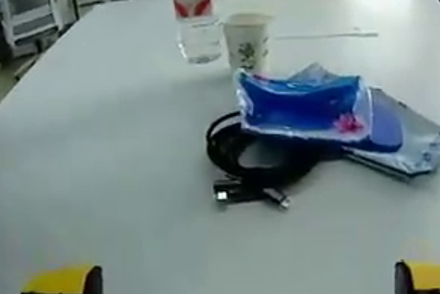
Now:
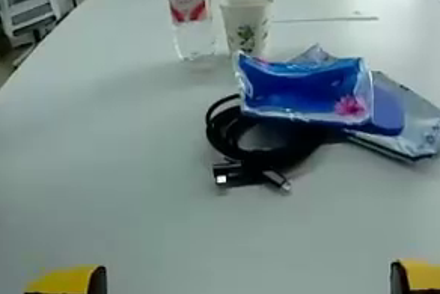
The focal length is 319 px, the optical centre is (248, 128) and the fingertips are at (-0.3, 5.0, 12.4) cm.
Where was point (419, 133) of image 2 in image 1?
[417, 150]
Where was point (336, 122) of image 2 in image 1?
[335, 140]
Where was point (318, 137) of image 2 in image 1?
[317, 155]
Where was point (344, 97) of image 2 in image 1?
[343, 114]
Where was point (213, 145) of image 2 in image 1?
[213, 162]
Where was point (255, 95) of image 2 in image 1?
[255, 112]
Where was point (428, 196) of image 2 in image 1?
[425, 213]
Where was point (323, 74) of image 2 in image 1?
[322, 92]
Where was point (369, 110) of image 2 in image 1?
[368, 128]
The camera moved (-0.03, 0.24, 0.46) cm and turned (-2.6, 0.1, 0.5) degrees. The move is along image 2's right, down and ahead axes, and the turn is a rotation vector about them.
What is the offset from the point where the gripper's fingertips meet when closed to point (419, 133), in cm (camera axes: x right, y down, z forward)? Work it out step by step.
Same point in image 1: (417, 150)
Lens distortion: too large to triangulate
Depth by eye ≈ 28.8 cm
Right of the camera ≈ 17.2 cm
Down from the camera ≈ 0.5 cm
From the fingertips = (right, down, depth) - fingertips = (17.2, 0.5, 28.8) - (-0.3, 5.0, 12.4) = (17.5, -4.5, 16.4) cm
Is that point where the fingertips would close? no
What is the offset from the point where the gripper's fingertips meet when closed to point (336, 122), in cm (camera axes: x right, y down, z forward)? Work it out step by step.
Same point in image 1: (335, 140)
Lens distortion: small
Corrected for the turn = (335, 140) rotated by (2.6, -0.1, -0.5) degrees = (334, 125)
Disparity in y = 125 - 122 = 3 px, too small to triangulate
Depth by eye ≈ 28.9 cm
Right of the camera ≈ 8.2 cm
Down from the camera ≈ -0.5 cm
From the fingertips = (right, down, depth) - fingertips = (8.2, -0.5, 28.9) - (-0.3, 5.0, 12.4) = (8.5, -5.5, 16.5) cm
Is that point where the fingertips would close? no
